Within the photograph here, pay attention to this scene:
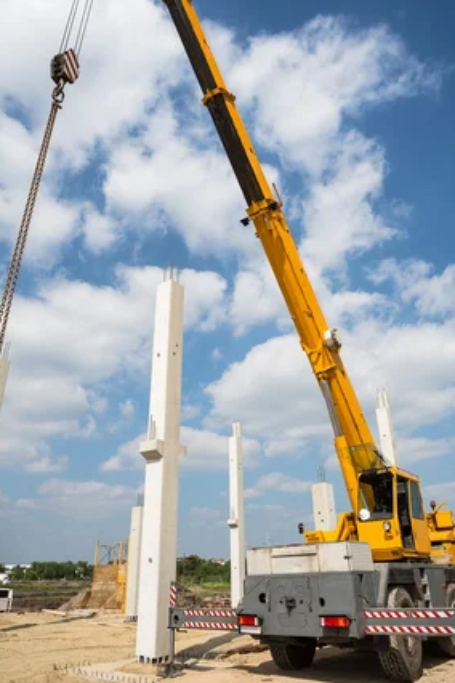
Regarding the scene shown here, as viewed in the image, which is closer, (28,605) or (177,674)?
(177,674)

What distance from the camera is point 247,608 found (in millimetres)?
8783

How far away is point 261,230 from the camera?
1127 cm

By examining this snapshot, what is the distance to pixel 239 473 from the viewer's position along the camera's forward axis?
2015 cm

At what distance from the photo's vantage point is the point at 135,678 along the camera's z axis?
8.85m

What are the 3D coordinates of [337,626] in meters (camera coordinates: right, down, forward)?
(1.52, 3.91, 7.76)

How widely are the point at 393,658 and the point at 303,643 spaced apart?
5.14ft

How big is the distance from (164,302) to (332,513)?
14700 mm

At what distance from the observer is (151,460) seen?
10771 mm

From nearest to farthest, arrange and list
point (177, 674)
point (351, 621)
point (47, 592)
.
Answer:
point (351, 621)
point (177, 674)
point (47, 592)

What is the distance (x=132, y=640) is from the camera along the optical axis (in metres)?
14.7

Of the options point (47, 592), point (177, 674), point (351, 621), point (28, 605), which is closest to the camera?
point (351, 621)

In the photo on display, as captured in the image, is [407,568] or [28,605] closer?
[407,568]

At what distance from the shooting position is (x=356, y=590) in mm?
7798

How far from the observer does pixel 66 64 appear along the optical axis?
500 inches

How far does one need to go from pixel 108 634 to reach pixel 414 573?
417 inches

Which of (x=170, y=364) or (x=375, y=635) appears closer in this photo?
(x=375, y=635)

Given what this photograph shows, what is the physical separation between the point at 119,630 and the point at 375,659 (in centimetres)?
952

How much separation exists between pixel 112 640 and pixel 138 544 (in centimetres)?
774

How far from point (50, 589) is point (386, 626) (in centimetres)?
4820

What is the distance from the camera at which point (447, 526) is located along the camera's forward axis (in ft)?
39.2

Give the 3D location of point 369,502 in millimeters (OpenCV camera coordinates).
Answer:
(2535, 2853, 9873)

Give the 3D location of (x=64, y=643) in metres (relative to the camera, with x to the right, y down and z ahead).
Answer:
(-4.07, 7.51, 14.04)
